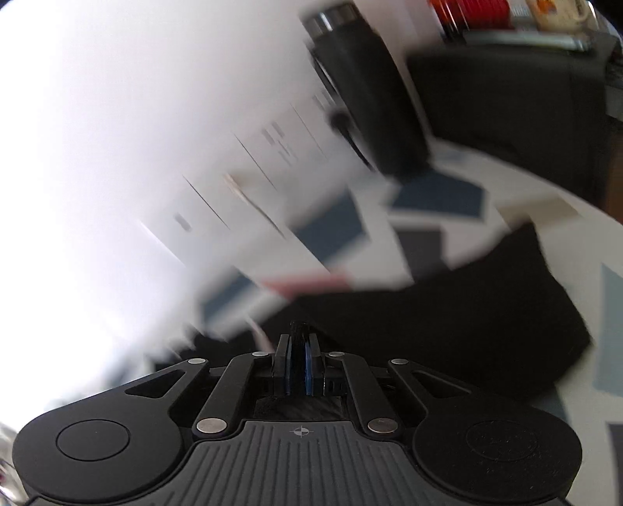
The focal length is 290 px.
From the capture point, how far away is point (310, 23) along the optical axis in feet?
0.804

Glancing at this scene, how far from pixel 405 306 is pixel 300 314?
10.2cm

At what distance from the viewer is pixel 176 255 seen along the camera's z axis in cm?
41.7

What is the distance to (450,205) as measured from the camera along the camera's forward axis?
29.4 cm

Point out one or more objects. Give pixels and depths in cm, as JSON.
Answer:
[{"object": "dark cylinder", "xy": [358, 78], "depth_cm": 28.6}, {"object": "black sweater", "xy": [448, 327], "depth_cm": 18.9}, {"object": "dark box", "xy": [506, 97], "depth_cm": 22.6}]

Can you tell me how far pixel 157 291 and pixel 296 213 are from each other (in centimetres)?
25.6

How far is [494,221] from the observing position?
24.6cm

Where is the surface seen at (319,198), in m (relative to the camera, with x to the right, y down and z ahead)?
(0.033, -0.113, 0.442)

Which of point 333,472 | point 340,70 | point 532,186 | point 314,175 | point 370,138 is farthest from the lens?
point 314,175

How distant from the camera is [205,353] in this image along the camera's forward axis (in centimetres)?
32.7

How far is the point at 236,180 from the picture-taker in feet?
1.283

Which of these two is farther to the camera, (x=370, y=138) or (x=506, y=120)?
(x=370, y=138)

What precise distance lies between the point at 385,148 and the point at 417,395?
35.7cm

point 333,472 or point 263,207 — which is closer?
point 333,472

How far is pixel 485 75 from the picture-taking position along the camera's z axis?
0.755 ft

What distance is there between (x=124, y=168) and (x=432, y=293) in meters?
0.399

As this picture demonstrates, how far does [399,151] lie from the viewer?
348 mm

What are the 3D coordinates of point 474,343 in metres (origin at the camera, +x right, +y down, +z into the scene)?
(0.117, 0.047, 0.164)
